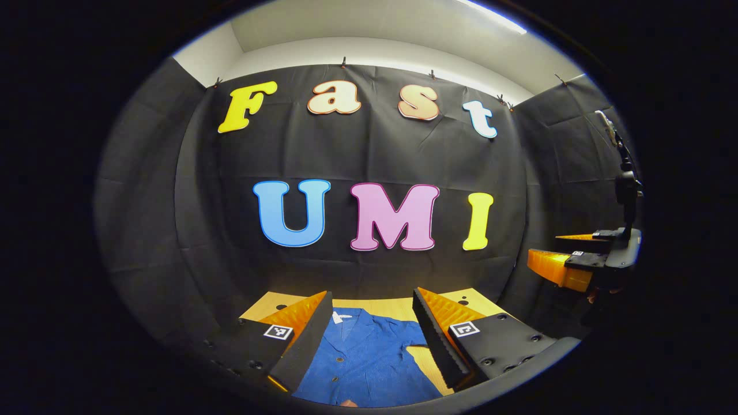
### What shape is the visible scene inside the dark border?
Roughly round

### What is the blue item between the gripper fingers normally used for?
It is normally worn as clothing.

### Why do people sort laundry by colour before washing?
They do it so that dark dyes don't run and stain lighter clothes.

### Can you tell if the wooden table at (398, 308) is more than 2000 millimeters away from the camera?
Nope.

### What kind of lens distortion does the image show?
Strong fisheye distortion

